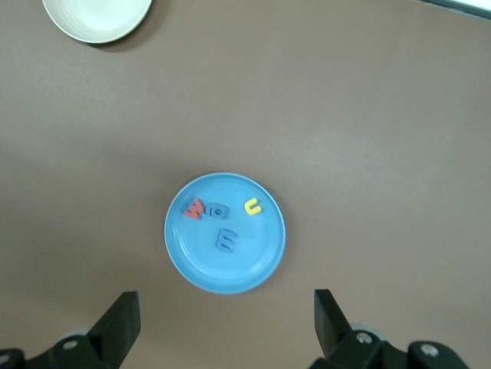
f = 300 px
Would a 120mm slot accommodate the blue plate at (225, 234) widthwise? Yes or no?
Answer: no
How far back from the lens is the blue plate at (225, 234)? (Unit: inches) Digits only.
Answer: 19.5
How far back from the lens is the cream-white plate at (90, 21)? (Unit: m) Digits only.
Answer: 0.500
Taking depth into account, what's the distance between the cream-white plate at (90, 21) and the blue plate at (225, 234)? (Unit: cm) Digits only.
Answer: 42.9
